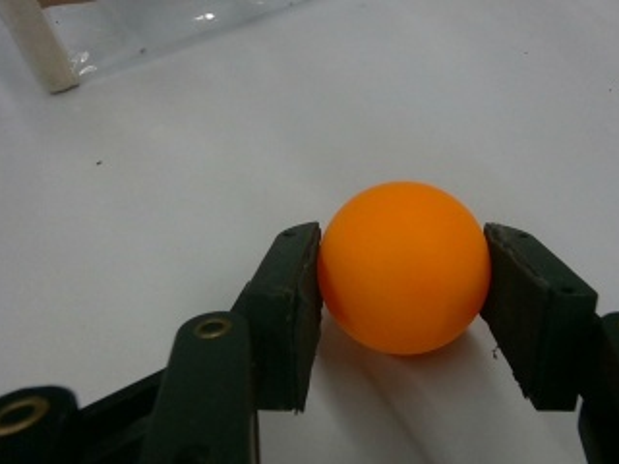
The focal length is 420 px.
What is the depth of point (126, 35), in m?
0.165
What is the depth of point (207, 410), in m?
0.050
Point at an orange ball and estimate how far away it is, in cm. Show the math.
Pixel: (403, 248)
Endpoints: (318, 267), (488, 267)
Span in the image = 488 - 318 = 170 px
Physical span: about 3.2 cm
Depth = focal length * physical span / span in the image = 420 * 3.2 / 170 = 7.9 cm
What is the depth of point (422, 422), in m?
0.104
